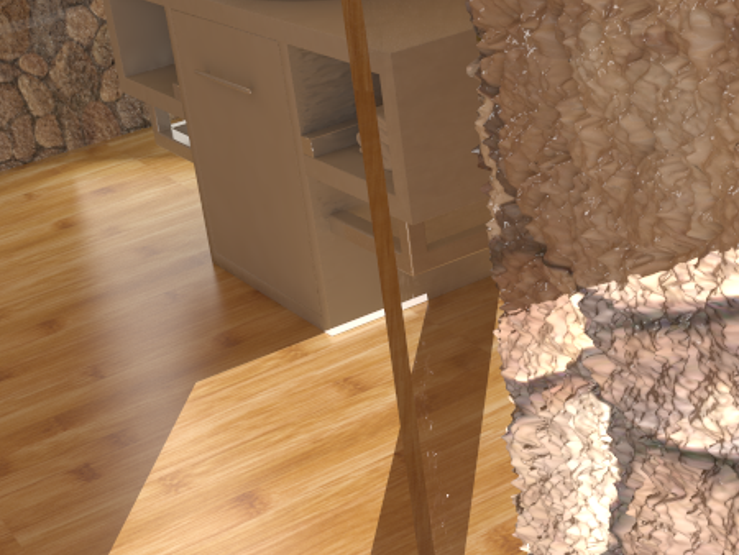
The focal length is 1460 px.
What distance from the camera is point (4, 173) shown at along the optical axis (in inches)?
145

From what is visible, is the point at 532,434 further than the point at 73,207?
No

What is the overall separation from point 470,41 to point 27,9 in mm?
3237

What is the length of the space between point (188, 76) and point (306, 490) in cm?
97

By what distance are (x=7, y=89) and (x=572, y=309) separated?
328cm

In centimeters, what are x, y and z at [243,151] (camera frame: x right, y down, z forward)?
(-23, -23, 264)

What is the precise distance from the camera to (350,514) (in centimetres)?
204

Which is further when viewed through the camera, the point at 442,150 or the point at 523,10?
the point at 442,150

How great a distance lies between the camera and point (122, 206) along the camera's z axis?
3.34m

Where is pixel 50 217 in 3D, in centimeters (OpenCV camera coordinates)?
(-74, -14, 333)

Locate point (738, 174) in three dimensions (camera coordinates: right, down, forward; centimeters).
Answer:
(11, -3, 43)

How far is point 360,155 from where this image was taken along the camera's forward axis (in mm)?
2387

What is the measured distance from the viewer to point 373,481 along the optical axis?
211 cm

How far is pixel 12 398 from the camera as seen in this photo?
8.22 ft

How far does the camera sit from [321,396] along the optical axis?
2.37 m

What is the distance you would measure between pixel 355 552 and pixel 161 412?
561 millimetres

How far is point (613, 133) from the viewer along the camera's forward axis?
48 cm

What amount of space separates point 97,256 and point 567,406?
102 inches

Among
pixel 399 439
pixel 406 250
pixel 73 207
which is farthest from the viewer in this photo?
pixel 73 207

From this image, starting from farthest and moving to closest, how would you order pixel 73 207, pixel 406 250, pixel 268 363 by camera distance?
pixel 73 207
pixel 268 363
pixel 406 250

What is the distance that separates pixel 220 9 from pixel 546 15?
6.88 ft

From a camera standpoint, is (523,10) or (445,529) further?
(445,529)

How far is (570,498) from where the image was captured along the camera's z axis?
1.88ft
